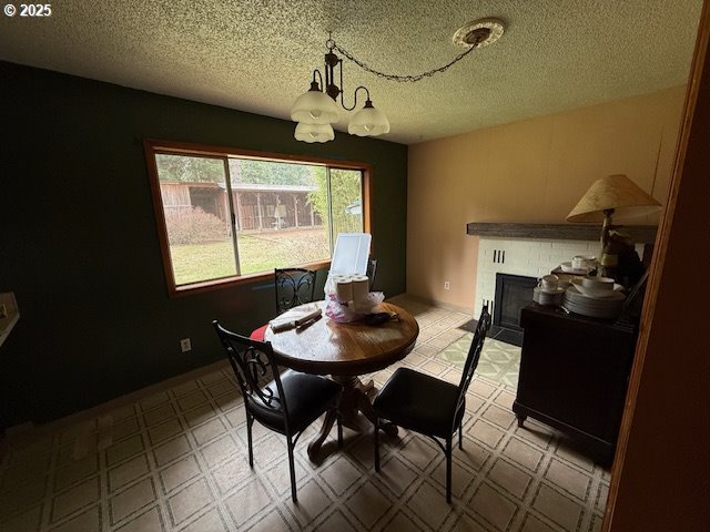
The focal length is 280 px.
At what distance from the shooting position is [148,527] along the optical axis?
129cm

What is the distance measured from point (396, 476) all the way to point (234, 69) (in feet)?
8.56

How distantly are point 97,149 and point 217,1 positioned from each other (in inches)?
54.2

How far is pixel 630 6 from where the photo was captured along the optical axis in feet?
4.09

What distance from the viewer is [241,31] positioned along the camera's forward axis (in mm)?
1392

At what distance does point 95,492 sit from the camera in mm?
1461

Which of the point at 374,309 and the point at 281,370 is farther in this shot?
the point at 281,370

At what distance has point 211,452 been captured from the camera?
5.55 feet

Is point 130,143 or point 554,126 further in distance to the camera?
point 554,126

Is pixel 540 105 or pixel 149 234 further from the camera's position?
pixel 540 105

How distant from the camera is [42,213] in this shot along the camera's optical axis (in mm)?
1727

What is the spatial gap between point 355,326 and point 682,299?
1.36 meters

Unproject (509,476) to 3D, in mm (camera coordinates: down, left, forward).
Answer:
(1143, -841, 1503)

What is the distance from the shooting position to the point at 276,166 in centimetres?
288

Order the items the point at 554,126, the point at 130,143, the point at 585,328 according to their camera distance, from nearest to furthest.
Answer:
the point at 585,328
the point at 130,143
the point at 554,126

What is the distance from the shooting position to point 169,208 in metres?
2.25

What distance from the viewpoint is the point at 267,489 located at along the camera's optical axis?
1.45m

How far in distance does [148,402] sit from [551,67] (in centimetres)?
374

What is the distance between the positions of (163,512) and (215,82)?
255 cm

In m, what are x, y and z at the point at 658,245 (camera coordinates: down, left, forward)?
(-0.04, -0.59, 0.53)

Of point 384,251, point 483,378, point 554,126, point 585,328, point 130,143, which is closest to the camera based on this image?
point 585,328

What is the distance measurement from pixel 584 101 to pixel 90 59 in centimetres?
366

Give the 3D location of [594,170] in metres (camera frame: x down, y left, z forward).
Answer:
(-0.92, -2.29, 2.65)
